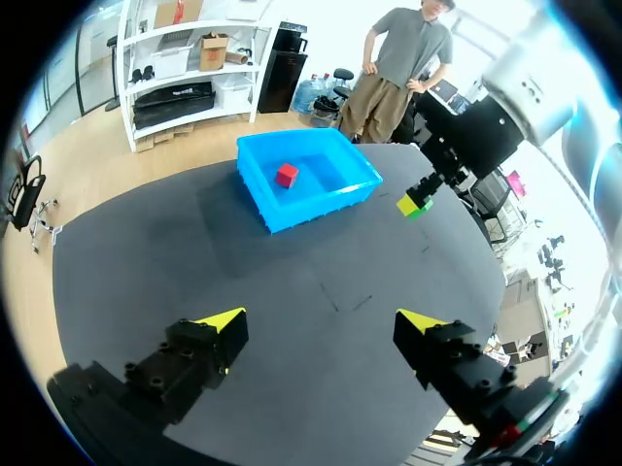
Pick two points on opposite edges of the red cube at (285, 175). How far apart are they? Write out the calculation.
True span ≈ 4.4 cm
Edges: (282, 187), (290, 164)
Span in pixels = √((290 - 282)² + (187 - 164)²) = 24 px
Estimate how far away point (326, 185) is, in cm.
40.0
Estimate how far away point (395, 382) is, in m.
0.25
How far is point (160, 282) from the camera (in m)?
0.21
